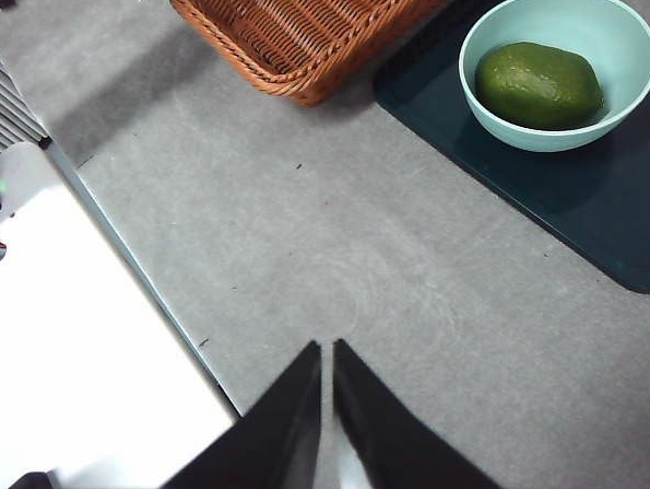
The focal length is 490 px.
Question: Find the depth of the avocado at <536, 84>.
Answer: roughly 0.321 meters

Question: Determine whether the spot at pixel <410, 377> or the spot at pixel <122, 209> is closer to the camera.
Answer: the spot at pixel <410, 377>

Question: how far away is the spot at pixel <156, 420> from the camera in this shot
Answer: roughly 0.349 meters

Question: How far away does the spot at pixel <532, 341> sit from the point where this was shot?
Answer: roughly 0.314 meters

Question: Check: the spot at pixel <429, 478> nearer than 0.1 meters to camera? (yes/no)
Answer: yes

